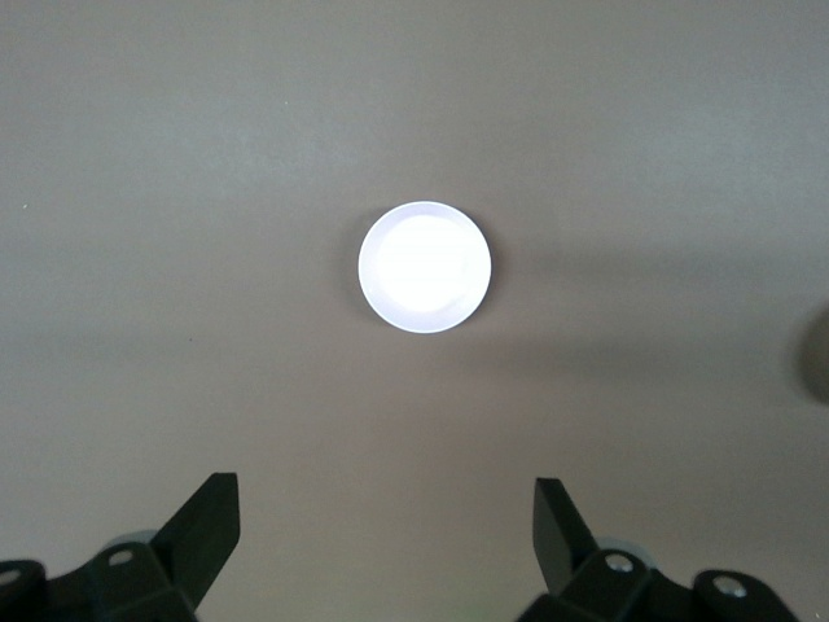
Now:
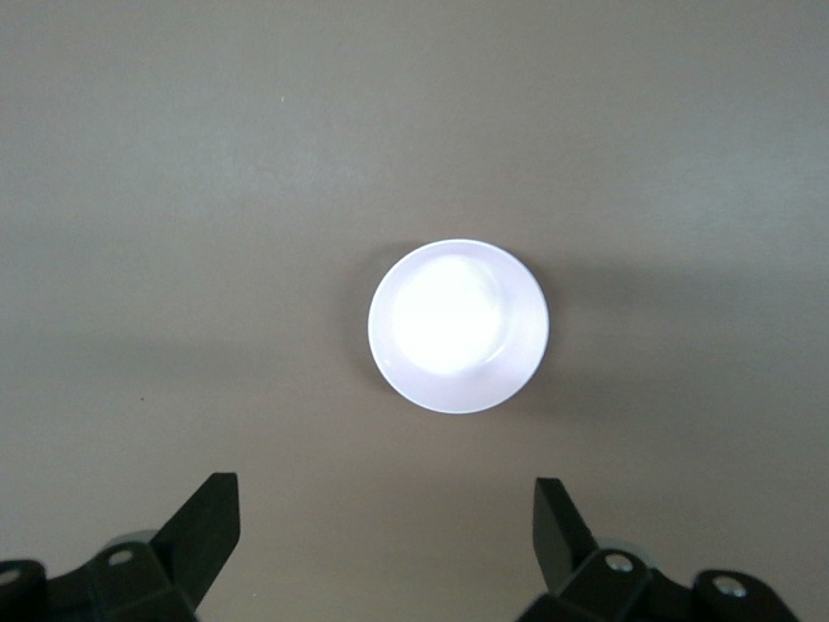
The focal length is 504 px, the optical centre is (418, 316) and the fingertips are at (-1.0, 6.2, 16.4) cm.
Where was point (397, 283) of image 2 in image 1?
[376, 241]
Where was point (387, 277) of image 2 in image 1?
[368, 237]
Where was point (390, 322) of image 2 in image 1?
[376, 275]
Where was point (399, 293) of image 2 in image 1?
[380, 249]
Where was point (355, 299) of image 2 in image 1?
[345, 258]
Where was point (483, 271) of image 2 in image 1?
[446, 229]
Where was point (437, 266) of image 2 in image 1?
[409, 225]
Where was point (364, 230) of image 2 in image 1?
[351, 200]
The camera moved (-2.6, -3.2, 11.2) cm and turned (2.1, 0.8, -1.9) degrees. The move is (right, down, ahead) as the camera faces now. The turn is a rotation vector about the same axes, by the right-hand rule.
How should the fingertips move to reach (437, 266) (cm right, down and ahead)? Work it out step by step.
In image 1: (409, 225)
Lens distortion: small
With the camera's turn undone = (409, 225) rotated by (-2.1, -0.8, 1.9) degrees = (405, 244)
Disparity in x = 405 - 437 = -32 px
Pixels from centre = 405 - 418 = -13 px
Depth = (focal length * move right - pixels from centre * move ahead) / disparity = (504 * (-2.6) - (-13) * 11.2) / (-32) = (-1310.4 - (-145.6)) / (-32) = -1164.8 / (-32) = 36.4 cm
Right of the camera = (x - centre x) * depth / focal length = (437 - 418) * 36.4 / 504 = 1.4 cm
Down from the camera = (y - centre y) * depth / focal length = (266 - 316) * 36.4 / 504 = -3.6 cm
From the fingertips = (right, down, depth) - fingertips = (1.4, -3.6, 36.4) - (-1.0, 6.2, 16.4) = (2.4, -9.8, 20.0) cm
Would closing now pinch that exact spot? no
